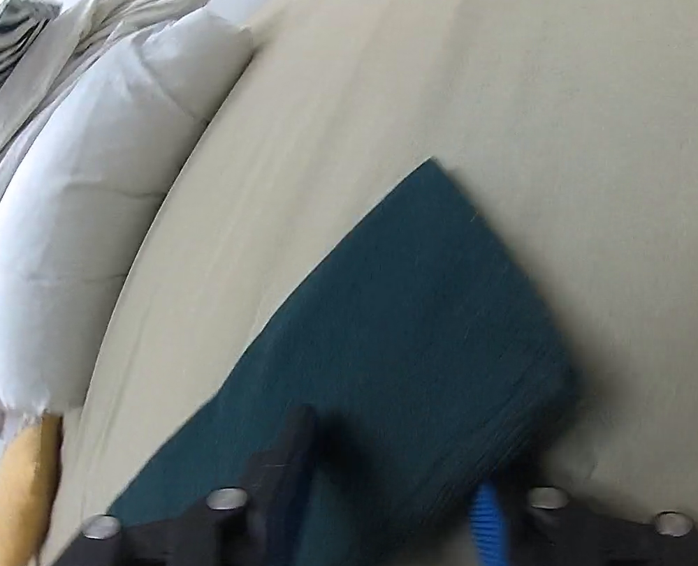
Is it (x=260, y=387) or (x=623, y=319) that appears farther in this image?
(x=260, y=387)

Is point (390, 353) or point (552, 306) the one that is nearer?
point (552, 306)

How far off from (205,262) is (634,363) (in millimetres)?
278

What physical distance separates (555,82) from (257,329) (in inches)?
6.52

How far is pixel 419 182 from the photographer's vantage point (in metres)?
0.145

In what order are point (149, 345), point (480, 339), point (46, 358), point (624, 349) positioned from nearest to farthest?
point (624, 349) < point (480, 339) < point (149, 345) < point (46, 358)

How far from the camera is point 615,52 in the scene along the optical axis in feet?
0.368

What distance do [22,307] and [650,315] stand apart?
22.80 inches

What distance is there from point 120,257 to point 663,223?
1.770 feet

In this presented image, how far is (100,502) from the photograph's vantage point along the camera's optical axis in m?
0.329

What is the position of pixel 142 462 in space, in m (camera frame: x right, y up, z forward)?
(-0.148, -0.123, 0.262)

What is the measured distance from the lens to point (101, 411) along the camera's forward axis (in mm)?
410

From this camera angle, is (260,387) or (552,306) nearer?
(552,306)

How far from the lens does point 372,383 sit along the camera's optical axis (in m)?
0.121

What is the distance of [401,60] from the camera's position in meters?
0.218

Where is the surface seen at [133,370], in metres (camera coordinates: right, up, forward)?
(-0.195, -0.075, 0.349)

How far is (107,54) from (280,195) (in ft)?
1.286

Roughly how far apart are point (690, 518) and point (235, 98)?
0.561m

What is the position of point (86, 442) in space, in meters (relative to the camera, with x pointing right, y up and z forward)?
(-0.335, -0.191, 0.445)

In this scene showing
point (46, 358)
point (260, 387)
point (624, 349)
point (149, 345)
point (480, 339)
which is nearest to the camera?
point (624, 349)

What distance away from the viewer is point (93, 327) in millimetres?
481

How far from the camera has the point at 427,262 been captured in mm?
125

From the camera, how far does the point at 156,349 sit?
311mm
